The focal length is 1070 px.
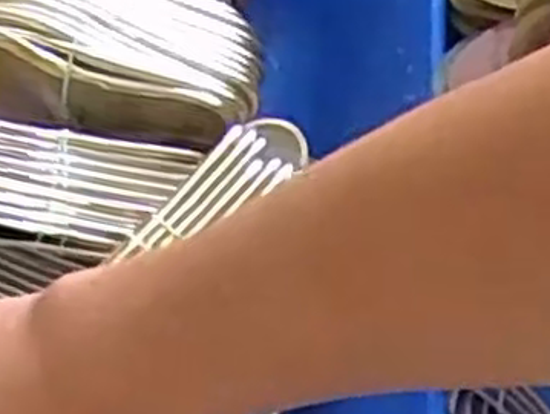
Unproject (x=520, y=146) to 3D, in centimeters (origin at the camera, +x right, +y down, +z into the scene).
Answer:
(5.4, -1.3, 23.6)

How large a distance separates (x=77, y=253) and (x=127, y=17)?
169mm

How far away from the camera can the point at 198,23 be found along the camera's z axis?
75.1cm

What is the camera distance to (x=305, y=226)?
0.899 feet

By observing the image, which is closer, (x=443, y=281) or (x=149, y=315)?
(x=443, y=281)

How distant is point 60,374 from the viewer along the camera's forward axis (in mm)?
317

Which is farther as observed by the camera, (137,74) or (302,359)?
(137,74)

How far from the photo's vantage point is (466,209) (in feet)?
0.80

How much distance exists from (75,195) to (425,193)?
45.8 cm

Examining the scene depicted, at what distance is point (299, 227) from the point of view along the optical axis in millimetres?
275

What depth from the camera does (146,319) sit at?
0.30 metres

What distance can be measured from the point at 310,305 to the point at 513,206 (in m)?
0.07

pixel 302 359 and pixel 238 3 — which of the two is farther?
pixel 238 3

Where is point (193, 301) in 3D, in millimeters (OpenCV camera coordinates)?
(-22, 26, 295)

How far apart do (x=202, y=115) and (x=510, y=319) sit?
48.6 centimetres

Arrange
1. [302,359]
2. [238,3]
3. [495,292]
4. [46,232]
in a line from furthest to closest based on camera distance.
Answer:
[238,3], [46,232], [302,359], [495,292]

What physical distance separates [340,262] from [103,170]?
44.0 centimetres

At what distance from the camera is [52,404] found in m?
0.32

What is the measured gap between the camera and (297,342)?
11.31 inches

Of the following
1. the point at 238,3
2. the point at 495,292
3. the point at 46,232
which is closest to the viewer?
the point at 495,292

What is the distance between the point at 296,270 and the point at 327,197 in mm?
21

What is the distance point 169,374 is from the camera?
0.30 meters

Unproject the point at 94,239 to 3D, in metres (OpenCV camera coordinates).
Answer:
(-0.115, 0.021, 0.677)
